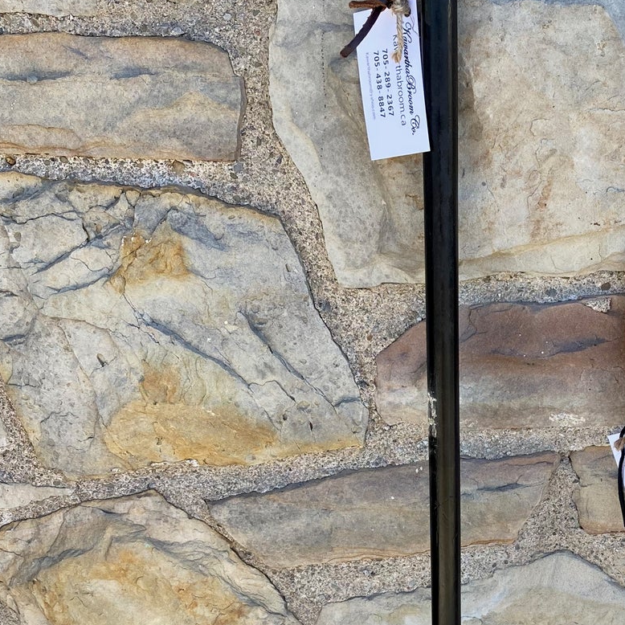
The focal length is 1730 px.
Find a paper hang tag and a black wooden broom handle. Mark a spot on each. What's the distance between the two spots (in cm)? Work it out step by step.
Paper hang tag: pixel (392, 85), depth ~ 148.1 cm
Black wooden broom handle: pixel (442, 226), depth ~ 148.9 cm
Difference in the image plane ~ 12.6 cm
Depth difference = 148.9 - 148.1 = 0.8 cm
Total distance = sqrt(difference in the image plane**2 + depth difference**2) = sqrt(12.6**2 + 0.8**2) = 12.6 cm
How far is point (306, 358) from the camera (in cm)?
162.4
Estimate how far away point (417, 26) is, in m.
1.474
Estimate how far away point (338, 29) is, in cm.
150.9
